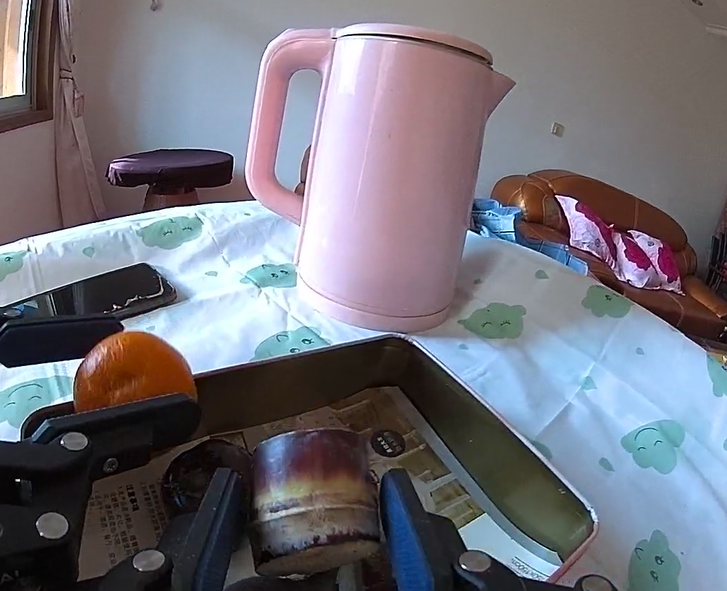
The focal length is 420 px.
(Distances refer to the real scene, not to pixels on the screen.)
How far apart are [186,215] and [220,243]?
54mm

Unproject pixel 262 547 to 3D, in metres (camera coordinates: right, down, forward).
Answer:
(-0.023, 0.058, 0.084)

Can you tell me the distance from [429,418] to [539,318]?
0.180 meters

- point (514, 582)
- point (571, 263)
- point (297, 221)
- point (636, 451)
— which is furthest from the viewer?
point (571, 263)

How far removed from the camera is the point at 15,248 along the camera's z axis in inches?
11.46

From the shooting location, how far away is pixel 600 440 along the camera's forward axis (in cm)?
25.3

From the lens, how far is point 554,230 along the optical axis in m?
2.225

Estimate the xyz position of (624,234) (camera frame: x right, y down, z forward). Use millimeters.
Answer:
(1738, -477, 2410)

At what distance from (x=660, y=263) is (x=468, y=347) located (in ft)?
9.156

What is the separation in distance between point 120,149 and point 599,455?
2533mm

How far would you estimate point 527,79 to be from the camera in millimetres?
2322

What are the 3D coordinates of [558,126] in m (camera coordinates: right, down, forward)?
(1.329, -1.185, 2.495)

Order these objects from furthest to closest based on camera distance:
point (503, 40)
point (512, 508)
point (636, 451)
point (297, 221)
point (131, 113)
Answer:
1. point (503, 40)
2. point (131, 113)
3. point (297, 221)
4. point (636, 451)
5. point (512, 508)

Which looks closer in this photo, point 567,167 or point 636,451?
point 636,451

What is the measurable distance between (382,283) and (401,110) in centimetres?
12.7

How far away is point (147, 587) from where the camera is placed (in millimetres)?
56

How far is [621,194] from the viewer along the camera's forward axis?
256.0cm

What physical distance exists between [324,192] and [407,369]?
0.157 metres

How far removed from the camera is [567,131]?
99.06 inches

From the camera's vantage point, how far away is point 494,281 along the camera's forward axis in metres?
0.388

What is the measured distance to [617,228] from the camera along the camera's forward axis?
244.2 cm

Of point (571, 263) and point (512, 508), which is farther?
point (571, 263)

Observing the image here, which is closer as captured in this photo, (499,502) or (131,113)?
(499,502)
